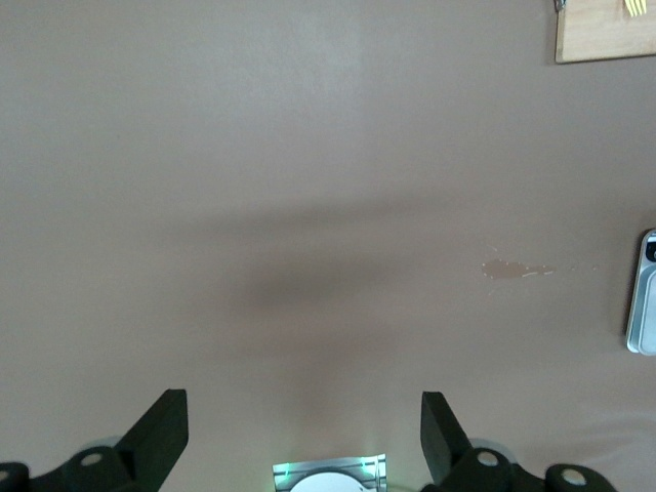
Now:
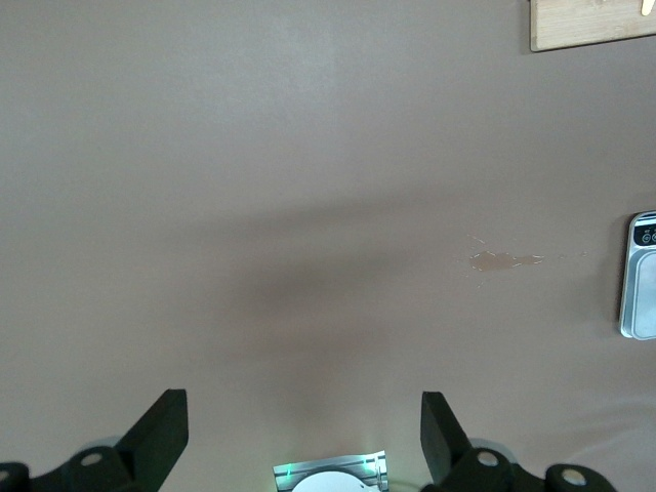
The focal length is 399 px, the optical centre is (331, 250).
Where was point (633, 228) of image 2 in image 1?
[646, 243]
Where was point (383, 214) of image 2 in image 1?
[399, 217]
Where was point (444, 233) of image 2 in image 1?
[458, 239]
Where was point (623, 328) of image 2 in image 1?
[630, 342]
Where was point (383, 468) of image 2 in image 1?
[383, 472]
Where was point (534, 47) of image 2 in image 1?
[559, 59]
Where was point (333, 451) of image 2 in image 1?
[334, 452]
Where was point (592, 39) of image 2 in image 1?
[617, 54]
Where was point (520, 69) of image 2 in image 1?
[543, 79]
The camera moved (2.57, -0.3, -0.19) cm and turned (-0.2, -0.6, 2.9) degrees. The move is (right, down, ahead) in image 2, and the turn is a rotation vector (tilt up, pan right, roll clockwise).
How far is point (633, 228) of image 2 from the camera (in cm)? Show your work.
In image 1: (646, 243)
Lens distortion: small
Corrected for the turn = (646, 243) rotated by (0.2, 0.6, -2.9) degrees = (652, 225)
Disparity in x = 652 - 633 = 19 px
Pixels from centre = 652 - 331 = 321 px
Depth = (focal length * move right - pixels from centre * move ahead) / disparity = (399 * 2.57 - 321 * (-0.19)) / 19 = (1025.43 - (-60.99)) / 19 = 1086.42 / 19 = 57.2 cm
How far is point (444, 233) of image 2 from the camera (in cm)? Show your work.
In image 1: (458, 239)
Lens distortion: small
Corrected for the turn = (458, 239) rotated by (0.2, 0.6, -2.9) degrees = (462, 231)
Disparity in x = 462 - 444 = 18 px
Pixels from centre = 462 - 331 = 131 px
Depth = (focal length * move right - pixels from centre * move ahead) / disparity = (399 * 2.57 - 131 * (-0.19)) / 18 = (1025.43 - (-24.89)) / 18 = 1050.32 / 18 = 58.4 cm
